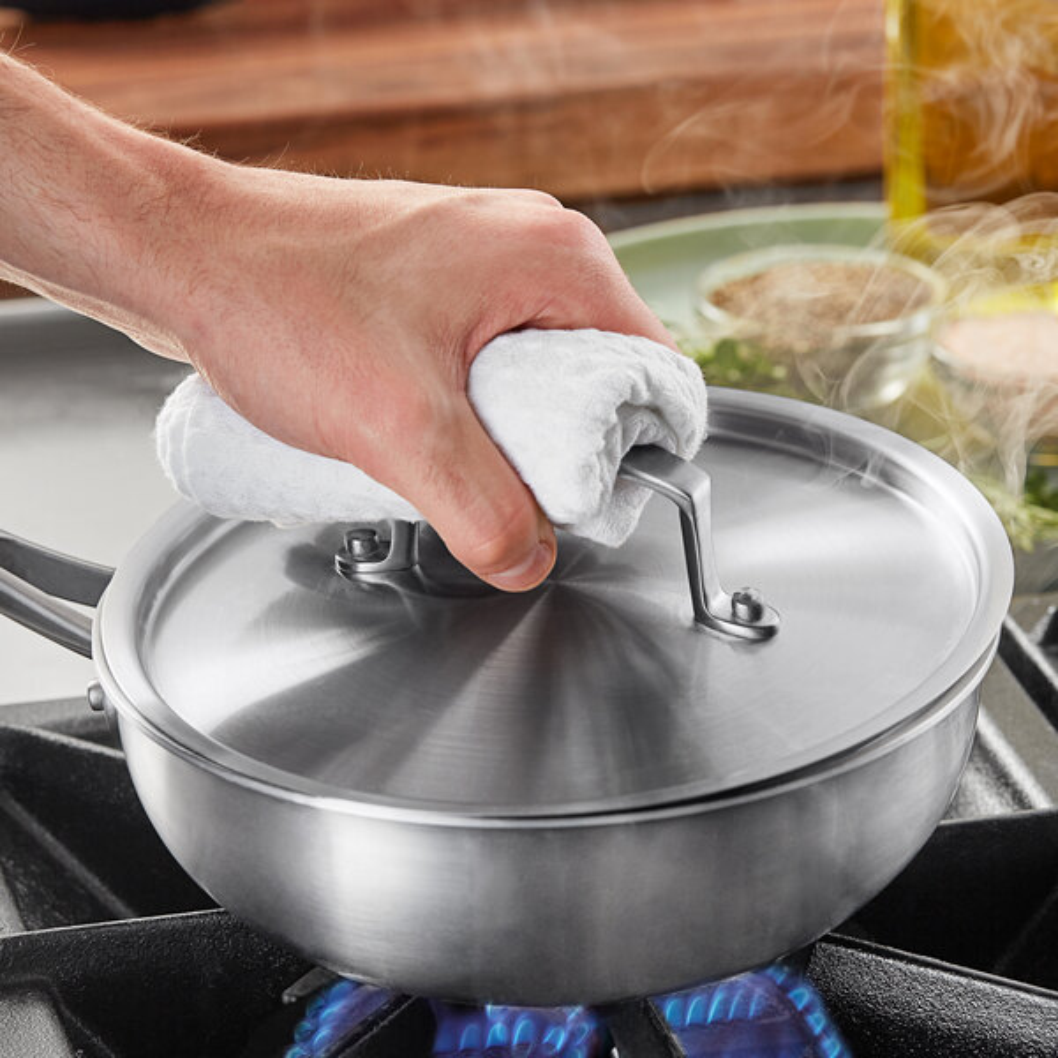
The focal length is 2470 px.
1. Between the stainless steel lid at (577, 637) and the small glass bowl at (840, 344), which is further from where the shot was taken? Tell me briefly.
The small glass bowl is farther.
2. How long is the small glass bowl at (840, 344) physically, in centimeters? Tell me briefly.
About 9 cm, I think.
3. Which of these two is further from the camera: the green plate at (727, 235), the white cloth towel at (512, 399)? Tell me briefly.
The green plate, I'd say.
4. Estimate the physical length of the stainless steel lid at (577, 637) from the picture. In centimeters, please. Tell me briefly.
I make the stainless steel lid at (577, 637) about 22 cm.
